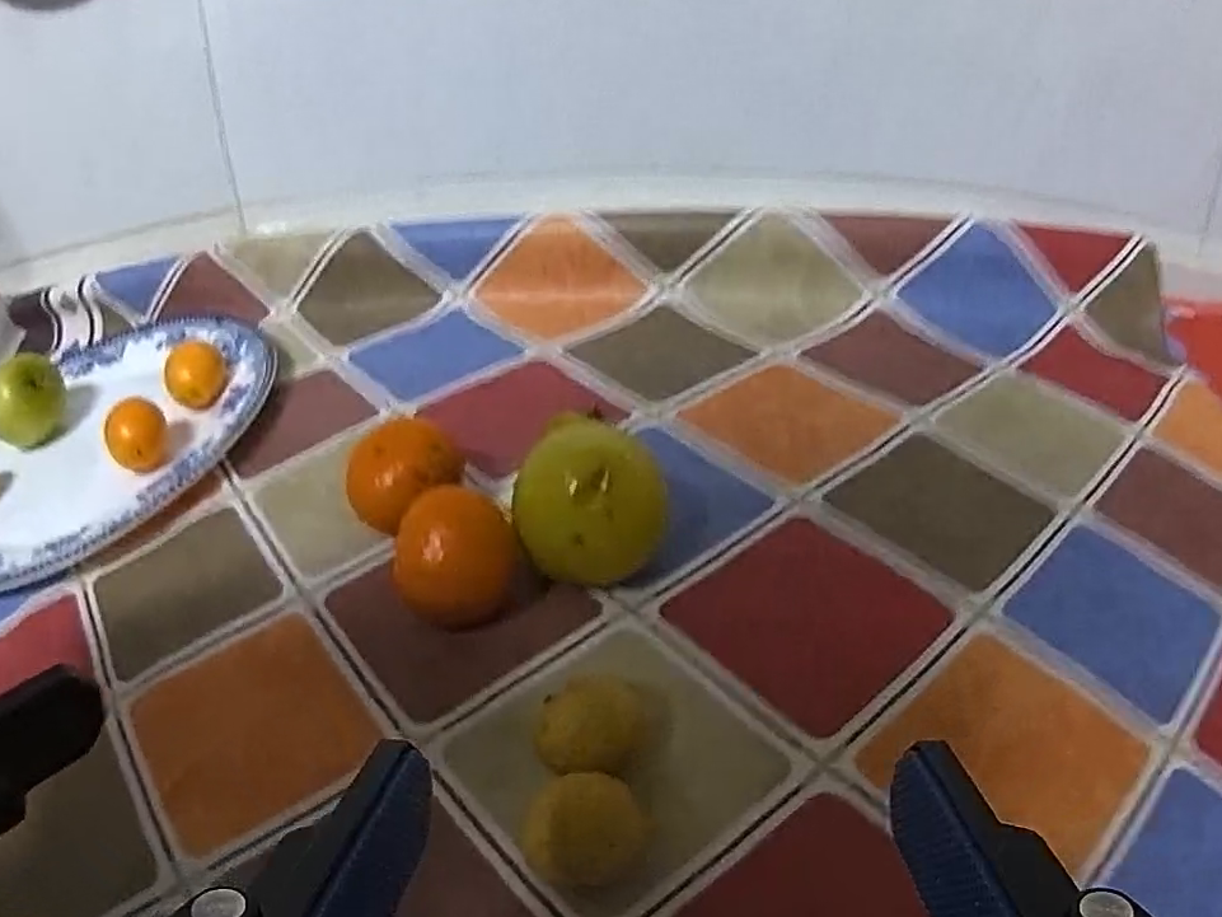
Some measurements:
1. Compared to 6cm, is the small yellow fruit at (583, 828) wider?
A: Yes
B: No
B
2. How far away from the viewer does the smaller orange at (137, 433) sit?
A: 19.1cm
B: 28.0cm
B
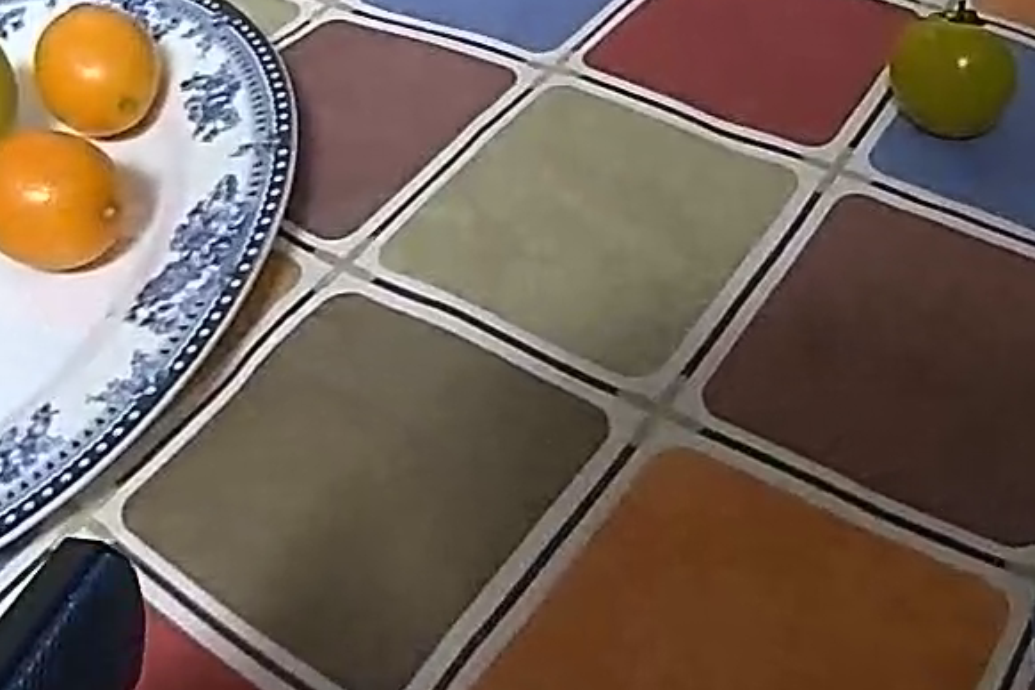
3. How far away from the viewer does the green tomato at (952, 70) sit?
A: 23.1cm
B: 34.6cm
A
